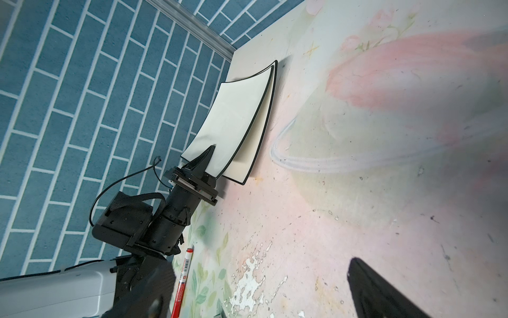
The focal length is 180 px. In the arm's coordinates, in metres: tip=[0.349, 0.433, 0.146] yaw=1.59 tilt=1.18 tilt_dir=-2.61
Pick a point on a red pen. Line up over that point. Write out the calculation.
Red pen: pixel (178, 298)
Going straight down, the gripper lands at: (362, 266)
Gap right in the image ~ -0.428 m
Gap up in the image ~ -0.064 m
Image right, in the arm's axes = (cos(yaw), sin(yaw)) = (cos(1.59), sin(1.59)) = (-0.019, 1.000)
Image up, in the arm's axes = (-sin(yaw), cos(yaw)) = (-1.000, -0.019)
Move = gap right * image right + gap up * image up = -0.428 * (-0.019, 1.000) + (-0.064) * (-1.000, -0.019) = (0.072, -0.427) m
New position = tip + move = (0.349, 0.433) + (0.072, -0.427) = (0.421, 0.006) m
Distance to move = sqrt(0.072**2 + (-0.427)**2) = 0.433 m
Already lined up (within 0.02 m)? 0.433 >= 0.02, so no
